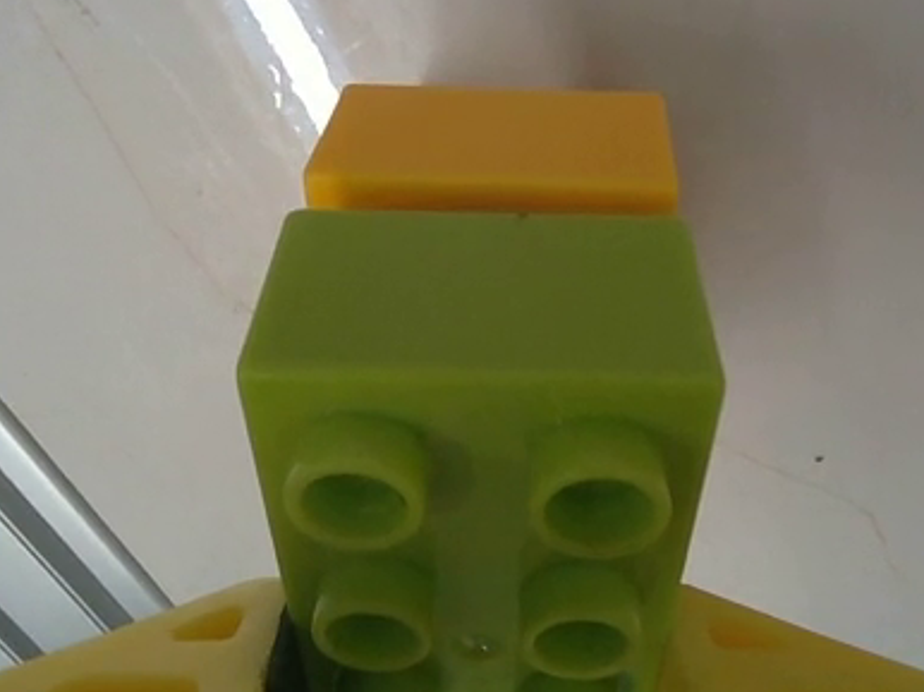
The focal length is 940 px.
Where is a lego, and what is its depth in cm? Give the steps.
Position in the image: (432, 149)
Edge pixels: (320, 145), (671, 153)
Size in the image = sqrt((671 - 320)**2 + (153 - 145)**2) = 351 px
Physical size ~ 3.2 cm
Depth = focal length * physical size / size in the image = 940 * 3.2 / 351 = 8.6 cm
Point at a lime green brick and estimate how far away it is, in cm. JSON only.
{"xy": [484, 393], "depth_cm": 6.3}
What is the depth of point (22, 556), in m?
0.207
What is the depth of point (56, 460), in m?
0.188
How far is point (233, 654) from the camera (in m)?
0.074
